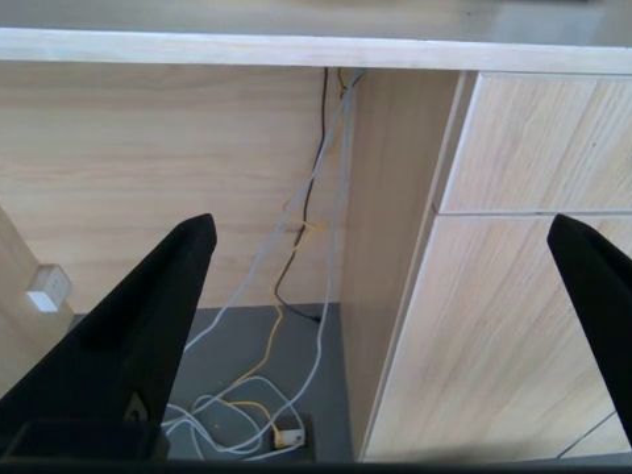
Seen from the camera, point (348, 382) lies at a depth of 108 centimetres.
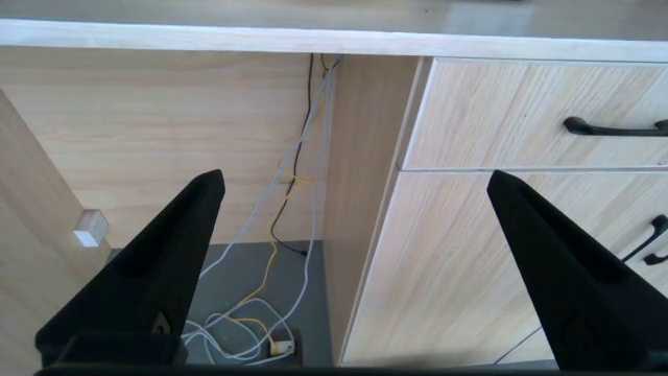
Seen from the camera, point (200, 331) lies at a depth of 110 centimetres.
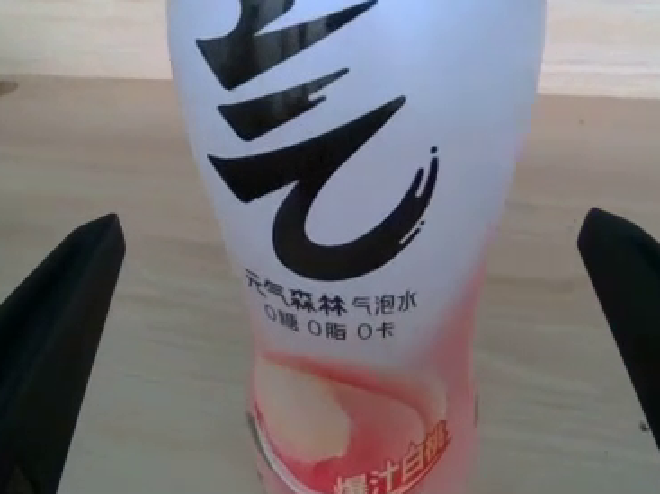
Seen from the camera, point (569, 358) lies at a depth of 23 centimetres.
